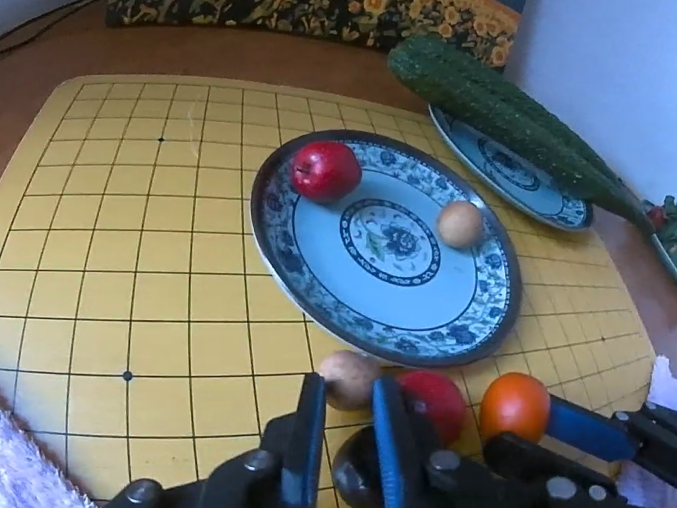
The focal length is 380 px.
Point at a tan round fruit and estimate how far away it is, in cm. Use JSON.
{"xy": [348, 373], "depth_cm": 12.8}
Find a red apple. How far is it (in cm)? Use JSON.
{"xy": [324, 168], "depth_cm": 17.1}
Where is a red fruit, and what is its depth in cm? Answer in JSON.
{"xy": [431, 390], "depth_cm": 13.1}
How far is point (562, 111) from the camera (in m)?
0.485
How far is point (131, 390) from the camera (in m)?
0.117
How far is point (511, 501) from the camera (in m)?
0.067
